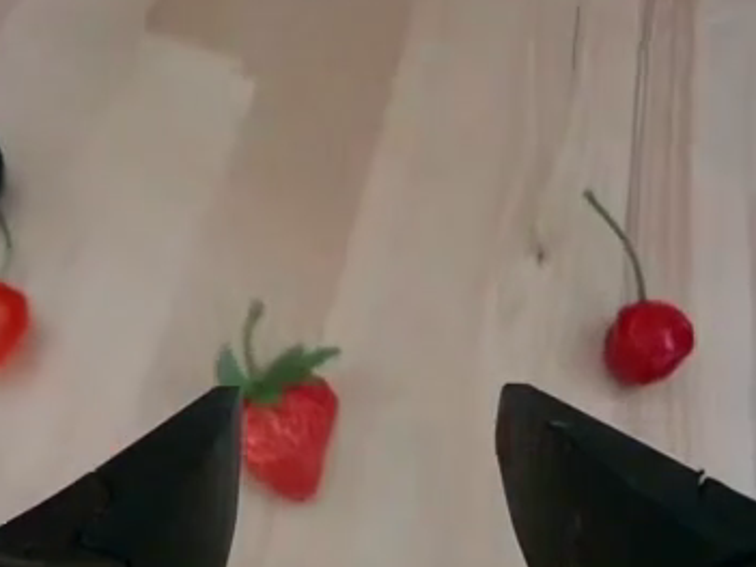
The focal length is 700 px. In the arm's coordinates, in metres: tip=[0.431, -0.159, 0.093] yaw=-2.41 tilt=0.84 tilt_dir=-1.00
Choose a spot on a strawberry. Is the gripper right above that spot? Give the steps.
Strawberry: pixel (287, 427)
Spot straight below the gripper: (268, 523)
Offset right in the picture ≈ 0.000 m
Offset up in the picture ≈ 0.018 m
Picture right, in the arm's axes = (cos(yaw), sin(yaw)) = (cos(-2.41), sin(-2.41)) = (-0.744, -0.668)
Picture up, in the arm's axes = (-sin(yaw), cos(yaw)) = (0.668, -0.744)
Move = offset right · picture right + offset up · picture up = 0.000 · (-0.744, -0.668) + 0.018 · (0.668, -0.744) = (0.012, -0.013) m
Target = tip + move = (0.431, -0.159) + (0.012, -0.013) = (0.443, -0.172) m
Distance to move = √(0.012² + (-0.013)²) = 0.018 m
Lined up (within 0.02 m)? 0.018 < 0.02, so yes
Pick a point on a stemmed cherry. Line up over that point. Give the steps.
Stemmed cherry: pixel (647, 337)
Spot straight below the gripper: (268, 523)
Offset right in the picture ≈ 0.113 m
Offset up in the picture ≈ 0.054 m
Picture right, in the arm's axes = (cos(yaw), sin(yaw)) = (cos(-2.41), sin(-2.41)) = (-0.744, -0.668)
Picture up, in the arm's axes = (-sin(yaw), cos(yaw)) = (0.668, -0.744)
Move = offset right · picture right + offset up · picture up = 0.113 · (-0.744, -0.668) + 0.054 · (0.668, -0.744) = (-0.048, -0.116) m
Target = tip + move = (0.431, -0.159) + (-0.048, -0.116) = (0.383, -0.275) m
Distance to move = √((-0.048)² + (-0.116)²) = 0.126 m
Lined up before the move (within 0.02 m)? 0.126 ≥ 0.02, so no
